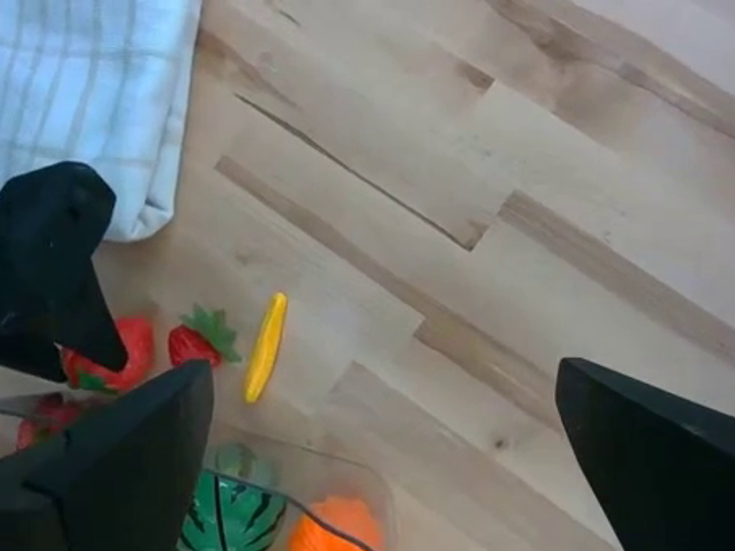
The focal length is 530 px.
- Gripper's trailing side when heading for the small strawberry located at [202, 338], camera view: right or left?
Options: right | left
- right
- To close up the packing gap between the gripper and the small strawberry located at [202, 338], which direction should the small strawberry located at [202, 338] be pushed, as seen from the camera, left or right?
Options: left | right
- right
